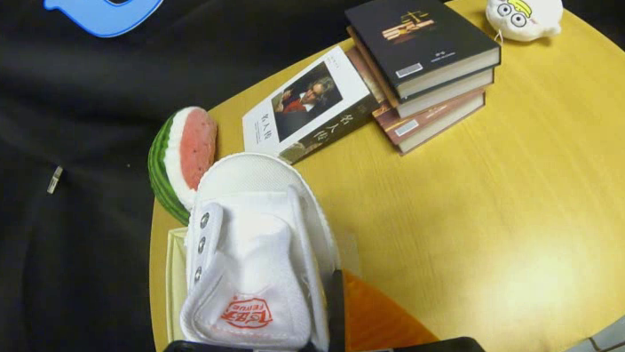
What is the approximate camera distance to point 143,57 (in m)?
0.619

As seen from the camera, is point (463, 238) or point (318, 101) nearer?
point (463, 238)

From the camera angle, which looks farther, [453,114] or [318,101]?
[318,101]

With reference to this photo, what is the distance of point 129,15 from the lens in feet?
1.661

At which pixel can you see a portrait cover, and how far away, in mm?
[308,111], 479 mm

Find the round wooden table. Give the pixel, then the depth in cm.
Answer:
(546, 200), 29.5 cm

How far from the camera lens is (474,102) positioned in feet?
1.282

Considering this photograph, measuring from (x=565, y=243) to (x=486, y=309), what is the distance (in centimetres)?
14.0

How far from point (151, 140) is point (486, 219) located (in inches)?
37.53

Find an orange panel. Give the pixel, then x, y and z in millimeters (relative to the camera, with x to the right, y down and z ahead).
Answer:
[379, 322], at (24, 63, 94)

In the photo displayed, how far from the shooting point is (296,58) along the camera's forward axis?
2.429 ft

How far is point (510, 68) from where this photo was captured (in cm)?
40.4

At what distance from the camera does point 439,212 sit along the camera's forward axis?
1.210 feet

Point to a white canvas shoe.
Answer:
[254,254]

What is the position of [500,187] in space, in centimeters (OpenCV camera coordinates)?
(25.5, 2.1, 34.0)

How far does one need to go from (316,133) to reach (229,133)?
28.6 centimetres

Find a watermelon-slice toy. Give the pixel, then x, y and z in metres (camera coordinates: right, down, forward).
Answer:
[185, 155], at (-0.248, -0.044, 0.533)

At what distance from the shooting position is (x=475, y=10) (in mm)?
504

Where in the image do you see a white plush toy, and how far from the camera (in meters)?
[521, 4], 0.332 meters

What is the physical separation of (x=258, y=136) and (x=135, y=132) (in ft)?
1.826

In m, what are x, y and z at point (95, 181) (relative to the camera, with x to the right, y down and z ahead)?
(-0.817, 0.041, 0.875)

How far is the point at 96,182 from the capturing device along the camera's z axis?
87.8cm

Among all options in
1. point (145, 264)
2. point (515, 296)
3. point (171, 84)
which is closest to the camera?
point (515, 296)
